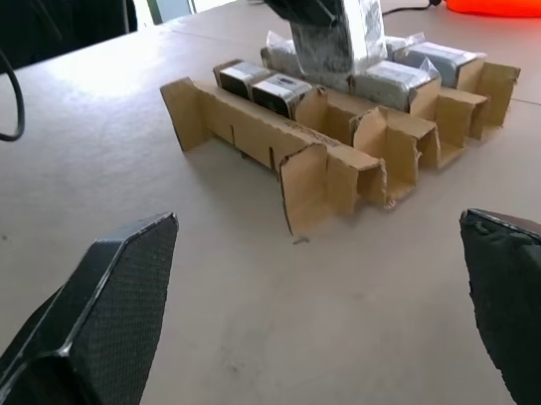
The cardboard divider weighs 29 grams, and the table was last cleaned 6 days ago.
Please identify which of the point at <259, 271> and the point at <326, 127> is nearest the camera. The point at <259, 271>
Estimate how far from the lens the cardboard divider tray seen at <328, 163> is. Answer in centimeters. ~19.8 cm
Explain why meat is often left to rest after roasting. Resting helps the meat hold on to its juices when it is sliced.
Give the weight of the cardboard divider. The cardboard divider weighs 29 grams.
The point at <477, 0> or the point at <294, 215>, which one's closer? The point at <294, 215>
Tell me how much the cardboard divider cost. Can't tell from the photo.
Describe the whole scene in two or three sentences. A cardboard divider sits on a plain grey tabletop, with several small boxy items, some in clear plastic wrapping, resting in its slots. A dark gripper reaches down over the items from above, and two black gripper fingers frame the bottom corners of the view. Part of a bright orange-red object and some black cable show near the edges.
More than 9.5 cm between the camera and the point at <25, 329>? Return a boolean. False
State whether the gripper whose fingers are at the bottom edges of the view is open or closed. The gripper is open, with its two fingers wide apart.
